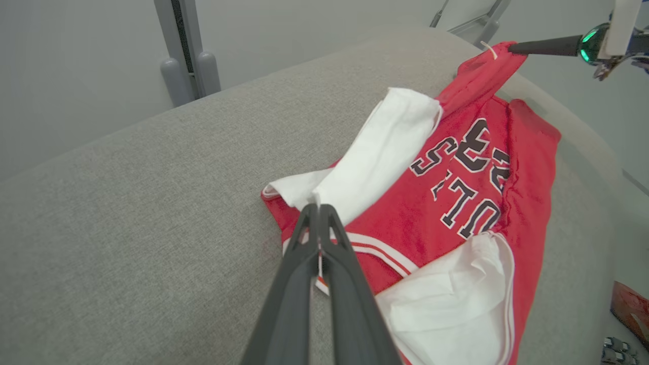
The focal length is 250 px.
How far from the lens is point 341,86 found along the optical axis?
34.0 cm

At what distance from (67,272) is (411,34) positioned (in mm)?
627

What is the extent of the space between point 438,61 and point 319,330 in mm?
496

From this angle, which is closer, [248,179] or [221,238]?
[221,238]

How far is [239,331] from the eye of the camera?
0.160 m

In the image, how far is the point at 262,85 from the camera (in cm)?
31.6

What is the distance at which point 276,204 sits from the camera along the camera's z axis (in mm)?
210

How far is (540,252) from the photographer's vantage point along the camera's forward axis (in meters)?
0.234

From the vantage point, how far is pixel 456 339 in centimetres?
17.1

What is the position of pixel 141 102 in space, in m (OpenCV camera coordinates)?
(-0.387, -0.187, 0.500)

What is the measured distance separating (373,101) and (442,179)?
0.466 feet

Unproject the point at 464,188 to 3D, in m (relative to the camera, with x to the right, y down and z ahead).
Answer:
(0.144, -0.003, 0.256)

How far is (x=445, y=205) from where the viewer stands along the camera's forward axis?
0.243 meters

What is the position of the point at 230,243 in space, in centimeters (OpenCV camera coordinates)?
(-7.4, 4.0, 18.9)

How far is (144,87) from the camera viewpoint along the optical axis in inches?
19.08

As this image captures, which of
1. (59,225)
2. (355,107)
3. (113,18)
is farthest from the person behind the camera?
(113,18)

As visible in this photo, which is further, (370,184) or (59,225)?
(59,225)

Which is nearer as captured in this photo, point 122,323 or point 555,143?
point 122,323

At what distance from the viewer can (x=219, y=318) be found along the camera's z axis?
16.1 cm

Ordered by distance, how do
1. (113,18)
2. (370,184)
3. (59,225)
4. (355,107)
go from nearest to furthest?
(370,184), (59,225), (355,107), (113,18)

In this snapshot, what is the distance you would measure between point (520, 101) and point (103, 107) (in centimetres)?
73.6

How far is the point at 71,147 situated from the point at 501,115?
75.7 cm

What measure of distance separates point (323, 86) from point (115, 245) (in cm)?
28.5
